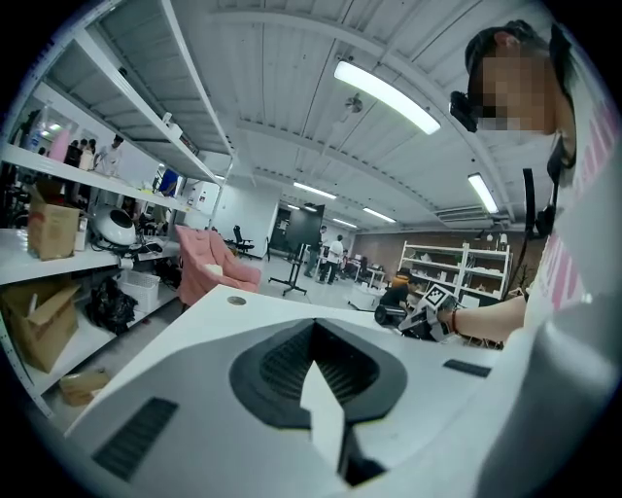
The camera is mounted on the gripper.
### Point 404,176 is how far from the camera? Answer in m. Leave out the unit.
2.57

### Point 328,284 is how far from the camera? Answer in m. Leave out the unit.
4.24

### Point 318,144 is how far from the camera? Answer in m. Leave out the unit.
2.36

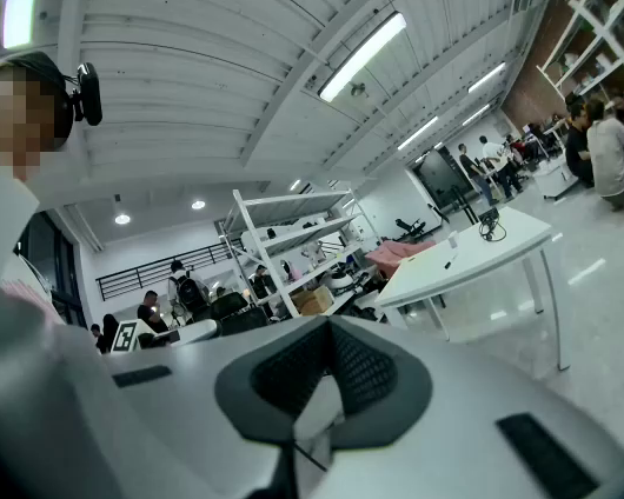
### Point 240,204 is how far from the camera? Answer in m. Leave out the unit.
1.47

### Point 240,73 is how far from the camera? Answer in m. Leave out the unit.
1.14

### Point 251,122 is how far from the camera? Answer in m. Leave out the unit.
1.78

